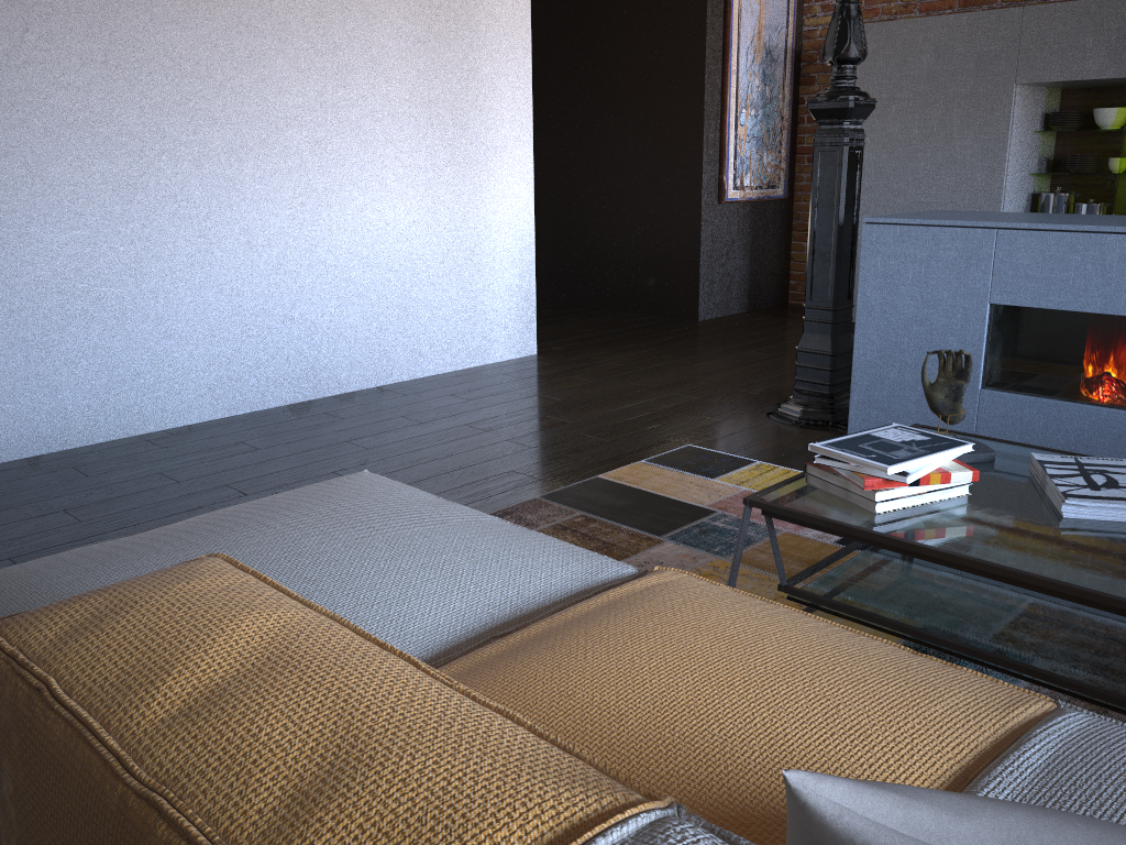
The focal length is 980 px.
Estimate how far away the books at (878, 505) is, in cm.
197.4
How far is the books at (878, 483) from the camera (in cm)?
194.1
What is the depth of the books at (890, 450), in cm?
195.1
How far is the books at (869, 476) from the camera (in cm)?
195.5
